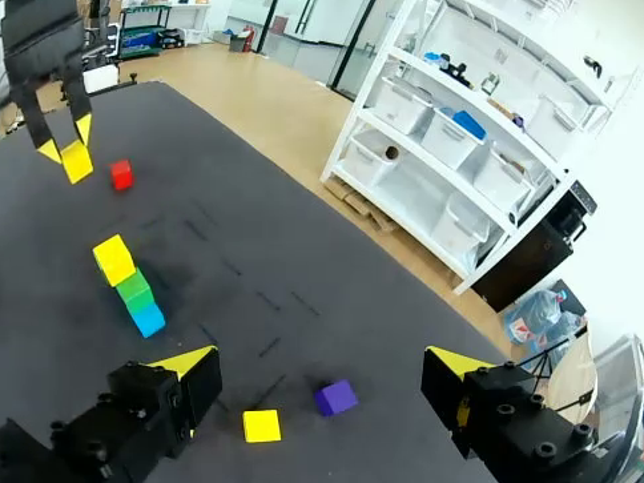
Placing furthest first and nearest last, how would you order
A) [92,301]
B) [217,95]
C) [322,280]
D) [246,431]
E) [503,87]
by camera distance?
[217,95] → [503,87] → [322,280] → [92,301] → [246,431]

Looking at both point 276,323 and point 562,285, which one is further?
point 562,285

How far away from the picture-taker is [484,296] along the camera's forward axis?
5.062 ft

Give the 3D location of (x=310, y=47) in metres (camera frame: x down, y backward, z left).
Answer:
(-2.432, -2.908, 0.162)

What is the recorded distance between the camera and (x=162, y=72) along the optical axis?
6.935 feet

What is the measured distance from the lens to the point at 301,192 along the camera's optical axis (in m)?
0.49

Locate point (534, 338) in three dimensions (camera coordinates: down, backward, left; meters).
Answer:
(0.596, -1.312, -1.324)

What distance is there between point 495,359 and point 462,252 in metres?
1.18

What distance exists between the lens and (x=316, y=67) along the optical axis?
3046 mm

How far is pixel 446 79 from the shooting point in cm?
109.0

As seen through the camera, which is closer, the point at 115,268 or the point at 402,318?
the point at 115,268

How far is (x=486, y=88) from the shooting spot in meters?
1.06

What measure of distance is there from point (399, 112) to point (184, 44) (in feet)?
10.38

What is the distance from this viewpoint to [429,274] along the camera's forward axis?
1.55 metres

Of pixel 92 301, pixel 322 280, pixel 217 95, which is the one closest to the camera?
pixel 92 301

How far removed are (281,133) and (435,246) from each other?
1.35 m

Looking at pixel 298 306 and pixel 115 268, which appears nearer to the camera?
pixel 115 268

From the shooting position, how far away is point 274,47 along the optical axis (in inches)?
120.72

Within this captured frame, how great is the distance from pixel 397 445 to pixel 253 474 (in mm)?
166

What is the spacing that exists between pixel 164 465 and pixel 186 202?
0.35 metres

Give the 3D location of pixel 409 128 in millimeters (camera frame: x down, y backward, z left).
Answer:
(-586, -1317, -442)

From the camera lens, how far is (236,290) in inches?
12.87

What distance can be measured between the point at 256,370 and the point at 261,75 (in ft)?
10.39
